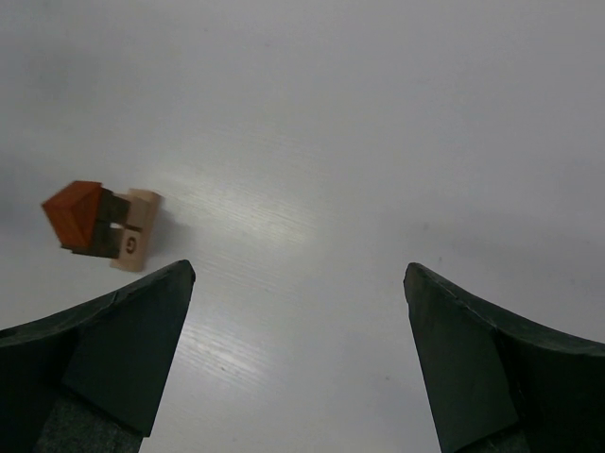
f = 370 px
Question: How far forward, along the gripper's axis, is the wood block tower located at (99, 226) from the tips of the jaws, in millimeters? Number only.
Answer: 132

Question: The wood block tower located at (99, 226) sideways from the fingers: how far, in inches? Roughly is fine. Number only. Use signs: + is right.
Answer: -7

